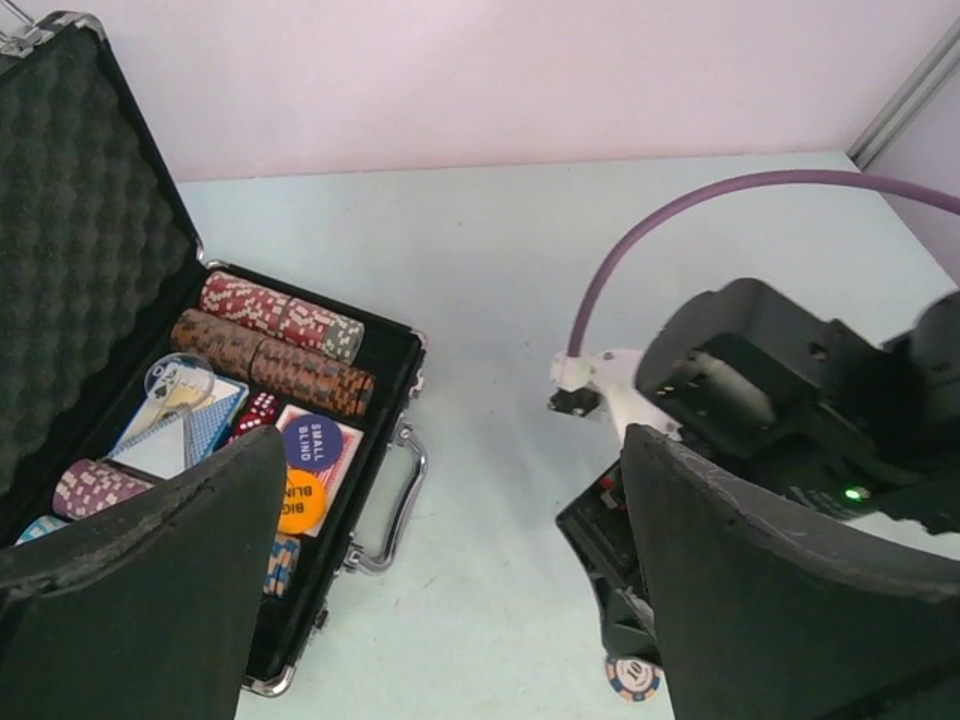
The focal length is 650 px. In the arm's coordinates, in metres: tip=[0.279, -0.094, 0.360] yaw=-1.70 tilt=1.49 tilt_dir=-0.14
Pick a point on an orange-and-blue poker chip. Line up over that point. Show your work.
Orange-and-blue poker chip: pixel (635, 690)
Where the gripper would land: (368, 683)
Error right in the image ≈ 0.191 m
Error up in the image ≈ 0.000 m
Image right, in the arm's axes = (cos(yaw), sin(yaw)) = (cos(-1.70), sin(-1.70)) = (-0.129, -0.992)
Image up, in the arm's axes = (-sin(yaw), cos(yaw)) = (0.992, -0.129)
Move = error right * image right + error up * image up = 0.191 * (-0.129, -0.992) + 0.000 * (0.992, -0.129) = (-0.025, -0.189) m
Goal = tip + move = (0.279, -0.094) + (-0.025, -0.189) = (0.254, -0.283) m
Length of the move = sqrt((-0.025)^2 + (-0.189)^2) = 0.191 m
Lined up before the move (within 0.02 m)? 0.191 >= 0.02, so no
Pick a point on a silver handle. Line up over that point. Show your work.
Silver handle: pixel (374, 563)
Where the gripper would land: (368, 683)
Error right in the image ≈ -0.003 m
Error up in the image ≈ 0.077 m
Image right, in the arm's axes = (cos(yaw), sin(yaw)) = (cos(-1.70), sin(-1.70)) = (-0.129, -0.992)
Image up, in the arm's axes = (-sin(yaw), cos(yaw)) = (0.992, -0.129)
Move = error right * image right + error up * image up = -0.003 * (-0.129, -0.992) + 0.077 * (0.992, -0.129) = (0.077, -0.007) m
Goal = tip + move = (0.279, -0.094) + (0.077, -0.007) = (0.356, -0.101) m
Length of the move = sqrt(0.077^2 + (-0.007)^2) = 0.077 m
Lined up before the move (within 0.02 m)? 0.077 >= 0.02, so no
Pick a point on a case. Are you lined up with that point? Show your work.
Case: pixel (17, 269)
Where the gripper would land: (368, 683)
Error right in the image ≈ -0.240 m
Error up in the image ≈ 0.202 m
Image right, in the arm's axes = (cos(yaw), sin(yaw)) = (cos(-1.70), sin(-1.70)) = (-0.129, -0.992)
Image up, in the arm's axes = (-sin(yaw), cos(yaw)) = (0.992, -0.129)
Move = error right * image right + error up * image up = -0.240 * (-0.129, -0.992) + 0.202 * (0.992, -0.129) = (0.231, 0.212) m
Goal = tip + move = (0.279, -0.094) + (0.231, 0.212) = (0.510, 0.118) m
Length of the move = sqrt(0.231^2 + 0.212^2) = 0.314 m
Lined up (within 0.02 m)? 0.314 >= 0.02, so no
